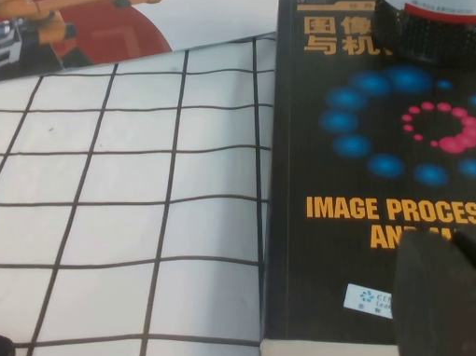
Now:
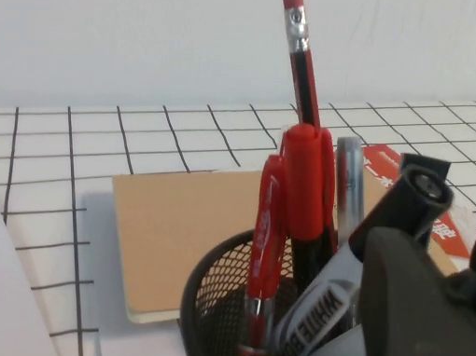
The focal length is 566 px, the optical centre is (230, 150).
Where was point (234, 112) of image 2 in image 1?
out of view
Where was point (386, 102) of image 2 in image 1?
out of view
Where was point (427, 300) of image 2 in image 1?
on the gripper
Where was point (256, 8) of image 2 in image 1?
out of view
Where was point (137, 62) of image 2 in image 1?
out of view
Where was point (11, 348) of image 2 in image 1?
out of view
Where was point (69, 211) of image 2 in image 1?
out of view
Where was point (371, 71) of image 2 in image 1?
out of view
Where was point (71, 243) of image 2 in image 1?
out of view
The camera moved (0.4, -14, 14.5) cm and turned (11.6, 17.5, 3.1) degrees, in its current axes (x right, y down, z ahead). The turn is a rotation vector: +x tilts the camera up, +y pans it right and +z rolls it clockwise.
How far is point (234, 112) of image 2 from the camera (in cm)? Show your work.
In image 1: out of view, so can't triangulate
Depth by eye ≈ 60.7 cm
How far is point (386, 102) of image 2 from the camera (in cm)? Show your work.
In image 1: out of view, so can't triangulate
Depth by eye ≈ 66.8 cm
